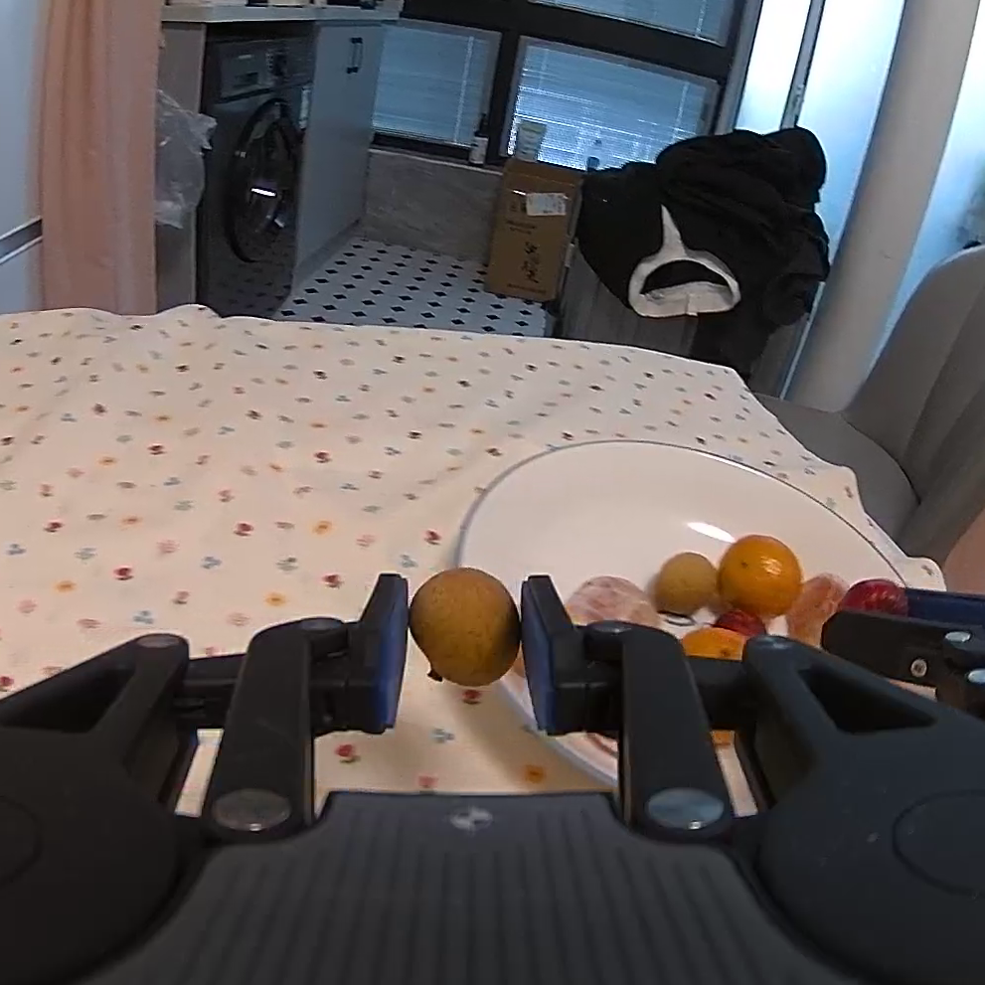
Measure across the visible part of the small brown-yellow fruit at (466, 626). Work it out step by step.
Real size ≈ 2.4 cm
Endpoints: (440, 574), (493, 680)
Size in the image = √((493 - 440)² + (680 - 574)²) = 119 px
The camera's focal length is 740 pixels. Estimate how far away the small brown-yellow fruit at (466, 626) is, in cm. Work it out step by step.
Depth = focal length · real size / size in the image = 740 · 2.4 / 119 = 14.9 cm
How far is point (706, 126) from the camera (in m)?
2.491
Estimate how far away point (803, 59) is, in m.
1.582
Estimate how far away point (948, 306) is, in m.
1.001
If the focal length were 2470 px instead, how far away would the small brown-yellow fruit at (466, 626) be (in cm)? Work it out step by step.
Depth = focal length · real size / size in the image = 2470 · 2.4 / 119 = 49.8 cm
